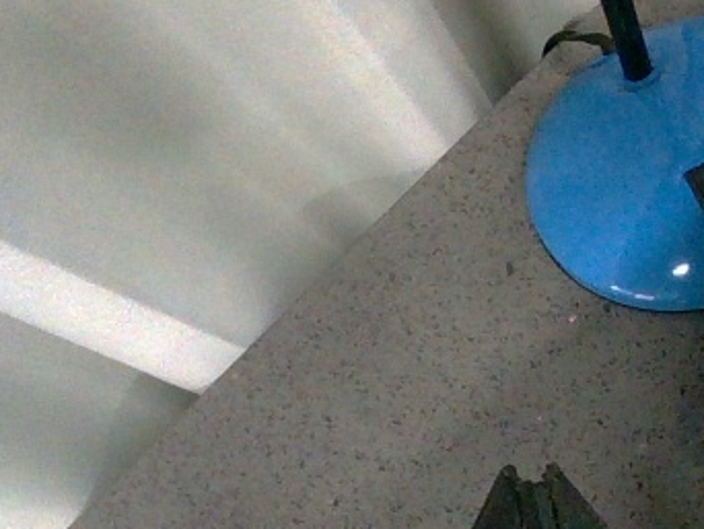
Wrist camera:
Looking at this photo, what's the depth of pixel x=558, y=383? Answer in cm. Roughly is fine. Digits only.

33

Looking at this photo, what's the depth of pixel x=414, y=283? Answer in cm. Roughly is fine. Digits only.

39

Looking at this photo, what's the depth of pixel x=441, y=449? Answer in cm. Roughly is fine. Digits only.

35

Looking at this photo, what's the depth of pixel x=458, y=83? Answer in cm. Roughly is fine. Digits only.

41

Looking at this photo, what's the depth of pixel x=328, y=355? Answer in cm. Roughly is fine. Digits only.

40

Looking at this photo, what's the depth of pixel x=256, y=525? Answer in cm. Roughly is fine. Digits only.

38

